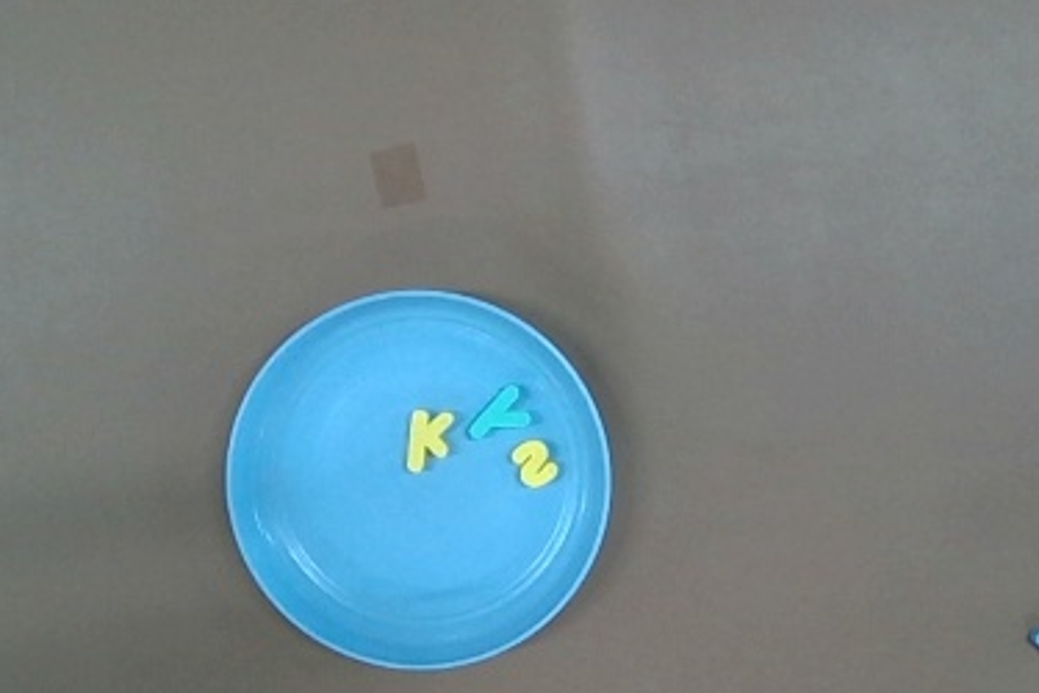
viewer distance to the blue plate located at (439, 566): 57.5 centimetres.
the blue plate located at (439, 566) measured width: 19.7 centimetres.
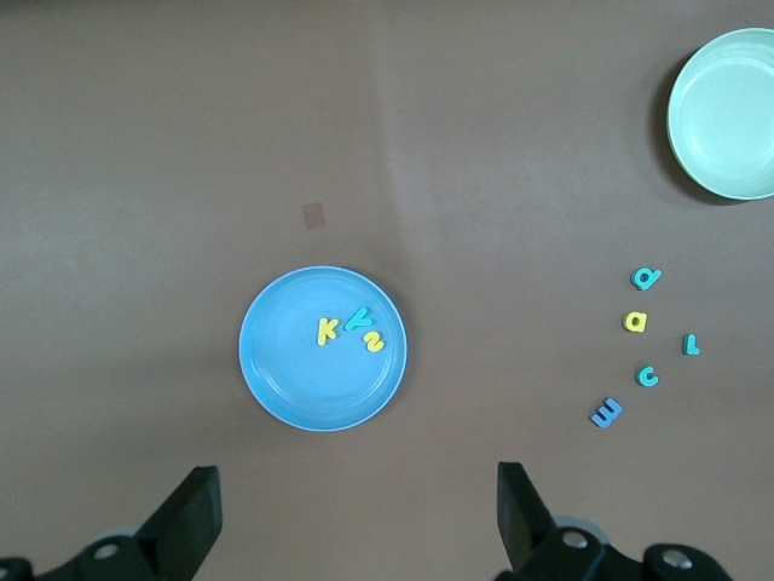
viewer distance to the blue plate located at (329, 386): 57.5 centimetres.
